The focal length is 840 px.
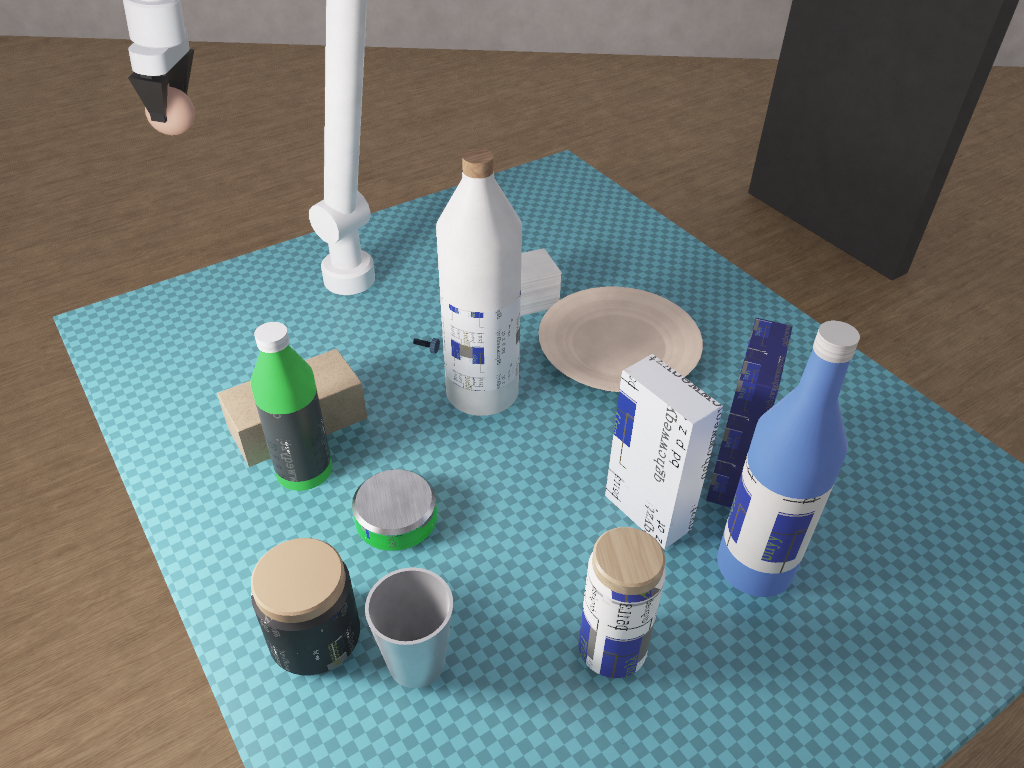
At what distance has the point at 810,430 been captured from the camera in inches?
26.54

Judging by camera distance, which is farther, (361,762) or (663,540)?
(663,540)

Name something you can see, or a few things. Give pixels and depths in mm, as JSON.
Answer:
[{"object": "cup", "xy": [411, 618], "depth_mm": 758}, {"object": "bottle", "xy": [789, 472], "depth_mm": 693}]

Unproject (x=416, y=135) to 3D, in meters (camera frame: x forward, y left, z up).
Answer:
(2.863, 0.326, 0.847)

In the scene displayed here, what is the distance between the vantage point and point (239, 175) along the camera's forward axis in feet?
8.72

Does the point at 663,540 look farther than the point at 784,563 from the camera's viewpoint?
Yes

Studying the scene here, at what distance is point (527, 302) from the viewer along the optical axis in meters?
1.11

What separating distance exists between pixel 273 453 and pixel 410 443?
15.6cm

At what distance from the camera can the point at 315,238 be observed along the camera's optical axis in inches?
49.28

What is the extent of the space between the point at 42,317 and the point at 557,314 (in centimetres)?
162.5

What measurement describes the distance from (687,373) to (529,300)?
23.3 centimetres

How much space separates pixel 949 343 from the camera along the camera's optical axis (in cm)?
209.8

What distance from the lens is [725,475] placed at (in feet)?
2.83

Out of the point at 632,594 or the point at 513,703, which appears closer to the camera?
the point at 632,594

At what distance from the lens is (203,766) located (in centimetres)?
132.9

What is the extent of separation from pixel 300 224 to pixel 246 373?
152.0 cm

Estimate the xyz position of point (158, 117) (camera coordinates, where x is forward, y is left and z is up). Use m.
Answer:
(1.175, 0.494, 0.373)

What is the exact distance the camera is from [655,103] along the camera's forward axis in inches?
120.50
